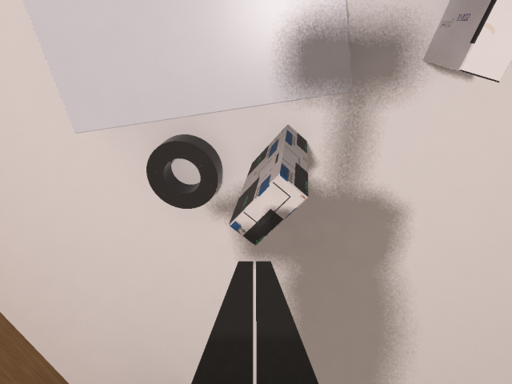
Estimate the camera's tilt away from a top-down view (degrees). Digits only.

26

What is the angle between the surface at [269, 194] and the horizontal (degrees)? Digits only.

0

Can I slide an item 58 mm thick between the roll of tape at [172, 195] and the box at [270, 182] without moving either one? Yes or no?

No.

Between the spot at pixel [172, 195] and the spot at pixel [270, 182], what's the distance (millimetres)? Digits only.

136

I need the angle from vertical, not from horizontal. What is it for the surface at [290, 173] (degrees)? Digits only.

0

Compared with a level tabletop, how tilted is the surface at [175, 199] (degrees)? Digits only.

0

